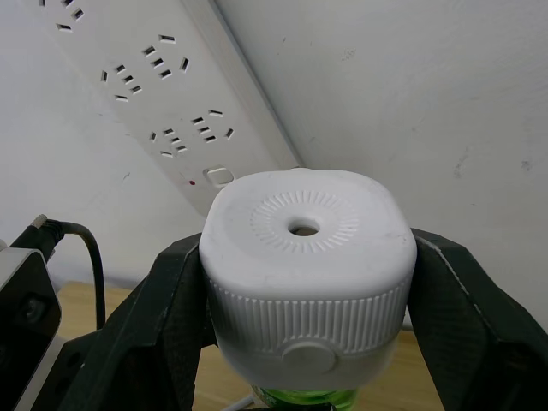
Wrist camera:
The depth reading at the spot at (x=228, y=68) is 154 millimeters.
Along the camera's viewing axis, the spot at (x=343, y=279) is 70 millimeters out.
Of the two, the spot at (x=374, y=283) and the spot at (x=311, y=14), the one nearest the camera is the spot at (x=374, y=283).
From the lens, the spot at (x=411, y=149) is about 182 millimeters away.
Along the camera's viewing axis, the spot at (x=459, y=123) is 162 millimeters out.
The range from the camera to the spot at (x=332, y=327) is 74 millimeters.
